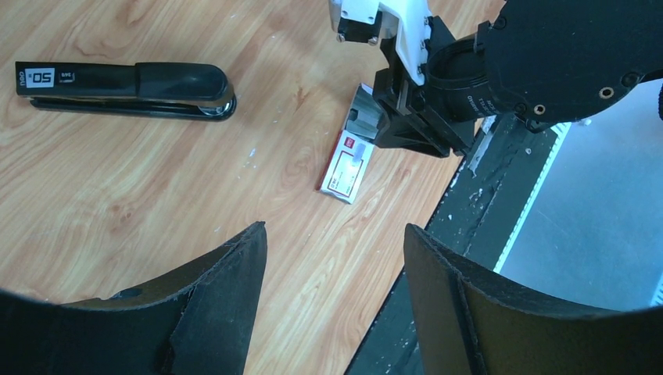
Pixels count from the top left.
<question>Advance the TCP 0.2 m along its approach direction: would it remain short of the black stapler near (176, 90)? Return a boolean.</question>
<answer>False</answer>
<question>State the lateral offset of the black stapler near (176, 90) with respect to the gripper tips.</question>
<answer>Best guess: 0.115 m to the left.</answer>
